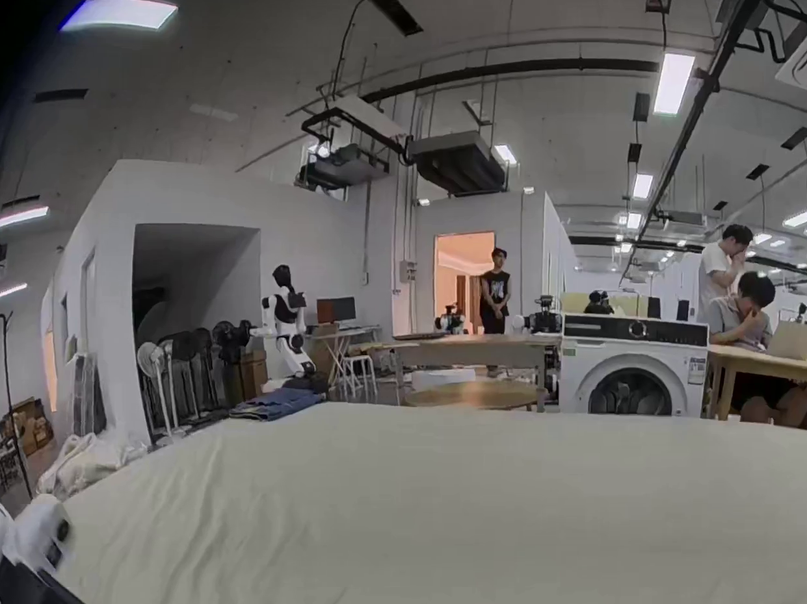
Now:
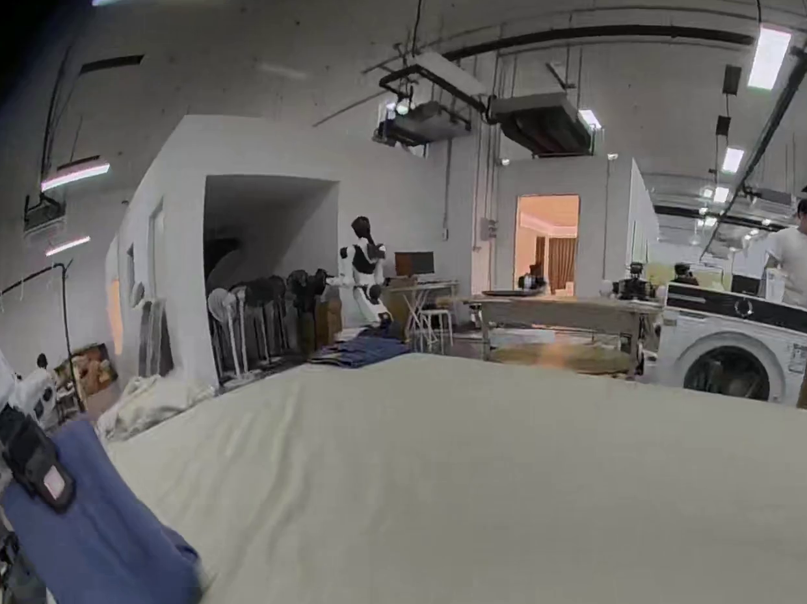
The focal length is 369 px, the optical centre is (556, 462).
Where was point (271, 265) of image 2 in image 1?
[197, 317]
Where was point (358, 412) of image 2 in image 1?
[272, 464]
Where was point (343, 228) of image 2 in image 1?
[265, 277]
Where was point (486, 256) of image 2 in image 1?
[406, 298]
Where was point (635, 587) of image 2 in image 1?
[486, 594]
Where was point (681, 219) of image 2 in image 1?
[598, 248]
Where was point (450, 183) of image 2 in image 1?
[369, 226]
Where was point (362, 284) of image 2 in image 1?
[284, 333]
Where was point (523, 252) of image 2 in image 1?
[443, 292]
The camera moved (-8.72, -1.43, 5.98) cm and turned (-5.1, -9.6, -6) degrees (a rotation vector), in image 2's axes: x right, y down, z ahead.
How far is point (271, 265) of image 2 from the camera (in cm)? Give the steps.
Match in image 1: (197, 317)
Lens distortion: too large to triangulate
Depth ≈ 397.7 cm
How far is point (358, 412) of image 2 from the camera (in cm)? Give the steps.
Match in image 1: (272, 464)
Lens distortion: too large to triangulate
Depth ≈ 62.1 cm
